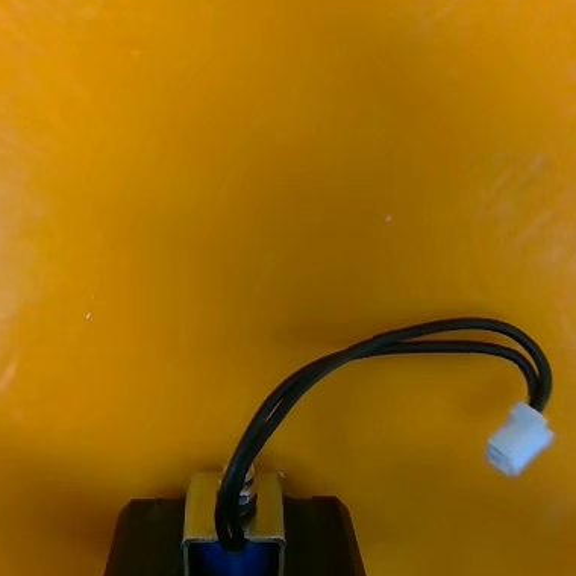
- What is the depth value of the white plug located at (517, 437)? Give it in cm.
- Estimated at 9.3 centimeters.
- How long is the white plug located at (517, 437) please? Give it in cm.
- 1.2 centimeters, roughly.
